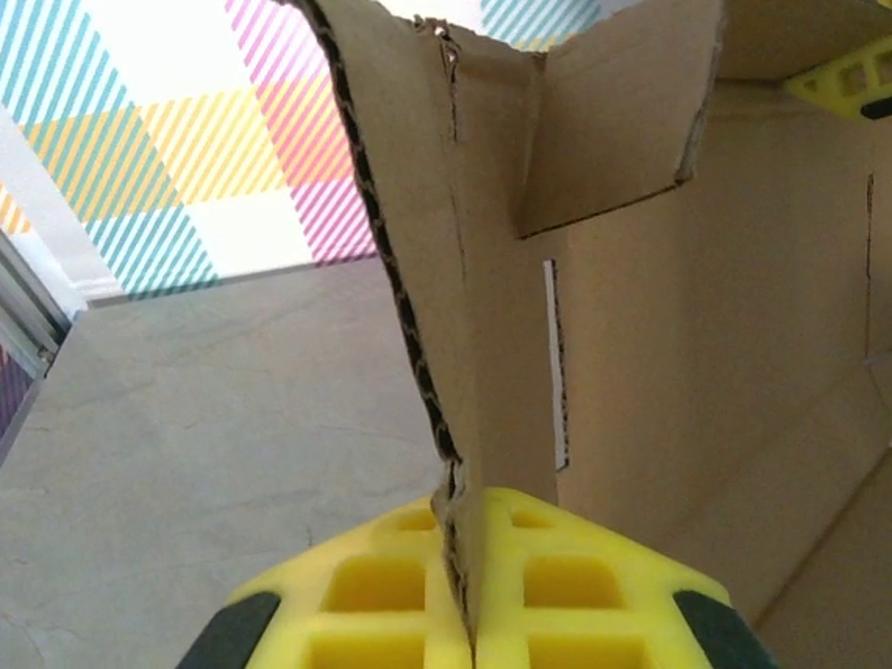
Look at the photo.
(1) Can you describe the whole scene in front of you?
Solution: An open brown cardboard box with a folded flap and a narrow slot fills the right side of the view, and its edge runs down between two yellow gripper fingers. To the left is a plain grey surface. Behind it is a white background with blocks of teal, yellow and pink diagonal stripes, and part of another yellow piece shows at the top right.
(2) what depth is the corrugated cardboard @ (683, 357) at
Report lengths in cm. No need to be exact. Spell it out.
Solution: nineteen centimetres
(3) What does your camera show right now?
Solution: Yellow gripper fingers are closed on the edge of a brown cardboard box, with a grey surface and a colourful striped pattern behind it.
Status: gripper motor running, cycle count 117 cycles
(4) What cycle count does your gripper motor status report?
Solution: The status reports 117 cycles.
